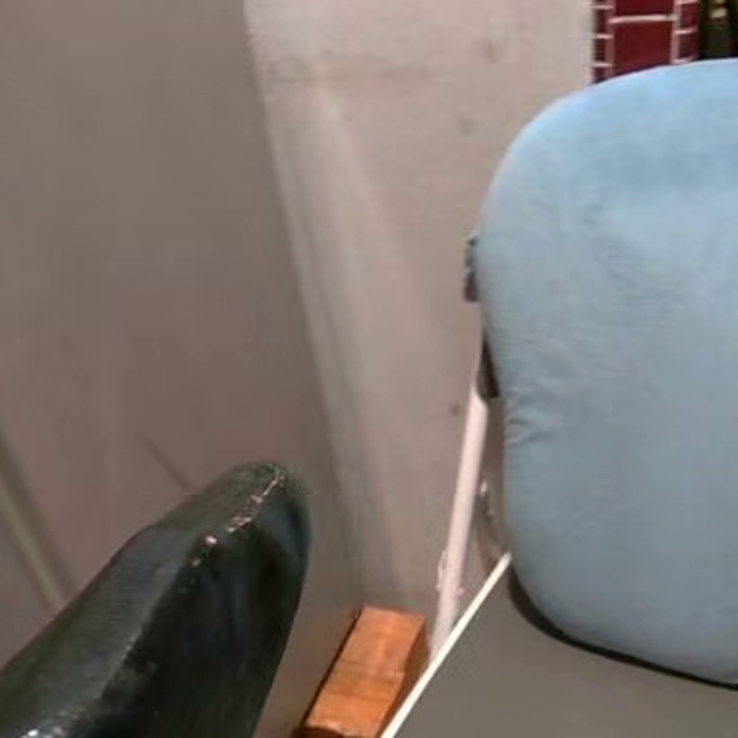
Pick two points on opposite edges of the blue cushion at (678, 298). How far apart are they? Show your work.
True size ≈ 43.7 cm
Opposite edges: (668, 667), (685, 65)
Apparent size = √((685 - 668)² + (667 - 65)²) = 602 px
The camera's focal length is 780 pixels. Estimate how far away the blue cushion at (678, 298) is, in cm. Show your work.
Distance = focal length · true size / apparent size = 780 · 43.7 / 602 = 56.6 cm
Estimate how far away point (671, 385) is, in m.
0.547
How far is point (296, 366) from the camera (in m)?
0.892
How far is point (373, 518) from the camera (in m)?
0.979
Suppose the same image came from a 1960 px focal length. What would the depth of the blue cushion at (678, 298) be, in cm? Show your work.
Distance = focal length · true size / apparent size = 1960 · 43.7 / 602 = 142.3 cm
